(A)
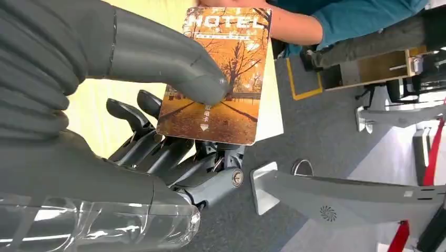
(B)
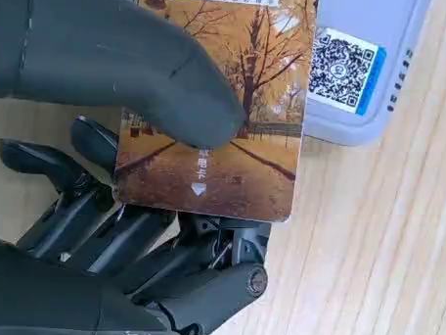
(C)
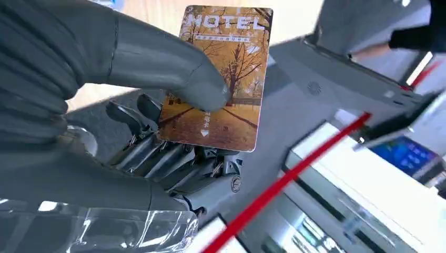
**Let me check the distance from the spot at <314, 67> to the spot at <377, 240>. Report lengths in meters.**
about 2.60 meters

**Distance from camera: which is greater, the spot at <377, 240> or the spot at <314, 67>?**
the spot at <377, 240>

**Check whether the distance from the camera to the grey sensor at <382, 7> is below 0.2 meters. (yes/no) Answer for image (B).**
yes

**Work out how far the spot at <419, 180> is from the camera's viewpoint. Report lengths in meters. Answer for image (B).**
about 0.16 meters

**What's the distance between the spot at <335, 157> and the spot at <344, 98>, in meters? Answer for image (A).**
about 0.77 meters

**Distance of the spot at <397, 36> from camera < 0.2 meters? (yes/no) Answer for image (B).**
yes

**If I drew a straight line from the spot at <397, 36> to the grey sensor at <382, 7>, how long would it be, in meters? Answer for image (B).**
about 0.01 meters

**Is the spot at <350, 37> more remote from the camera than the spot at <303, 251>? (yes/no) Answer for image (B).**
no

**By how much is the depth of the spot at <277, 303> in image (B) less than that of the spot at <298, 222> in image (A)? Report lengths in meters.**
1.88 meters

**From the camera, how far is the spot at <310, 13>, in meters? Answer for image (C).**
about 0.49 meters

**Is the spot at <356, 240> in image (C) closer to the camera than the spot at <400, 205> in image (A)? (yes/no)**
no

